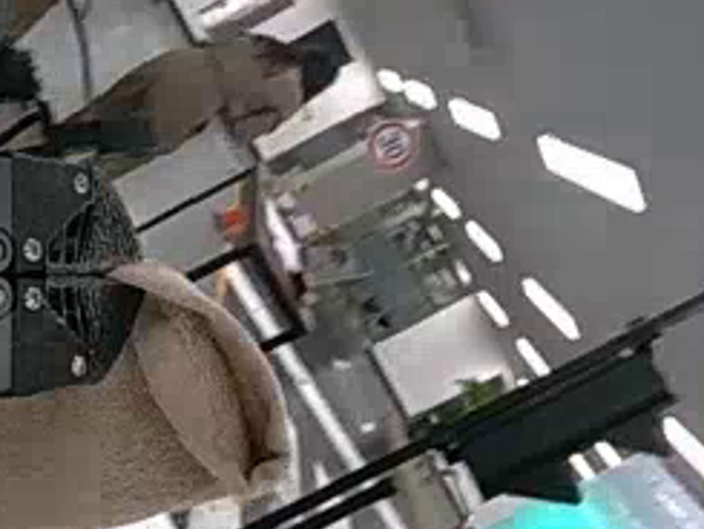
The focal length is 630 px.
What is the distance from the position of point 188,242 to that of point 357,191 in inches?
115.31

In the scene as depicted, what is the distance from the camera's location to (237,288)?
214.19 inches

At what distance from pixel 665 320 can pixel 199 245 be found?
12.259ft

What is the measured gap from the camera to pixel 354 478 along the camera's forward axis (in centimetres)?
212.7

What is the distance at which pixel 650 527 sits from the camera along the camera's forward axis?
7.714 ft

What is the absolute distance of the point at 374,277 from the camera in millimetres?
8866

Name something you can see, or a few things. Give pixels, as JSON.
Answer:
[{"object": "towel", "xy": [47, 458]}]

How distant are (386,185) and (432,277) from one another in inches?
80.88

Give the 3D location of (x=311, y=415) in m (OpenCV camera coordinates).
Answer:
(-0.378, 1.411, 5.821)

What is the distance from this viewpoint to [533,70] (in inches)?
176.07

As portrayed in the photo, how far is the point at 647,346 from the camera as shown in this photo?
207.9 cm

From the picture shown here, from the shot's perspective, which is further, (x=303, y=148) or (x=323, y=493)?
(x=303, y=148)

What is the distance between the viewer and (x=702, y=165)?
3305 mm

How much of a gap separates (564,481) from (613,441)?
0.694 feet

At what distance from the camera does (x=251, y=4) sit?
8776 millimetres

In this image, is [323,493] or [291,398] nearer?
[323,493]

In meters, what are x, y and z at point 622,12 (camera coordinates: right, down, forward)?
(1.449, -1.350, 3.342)
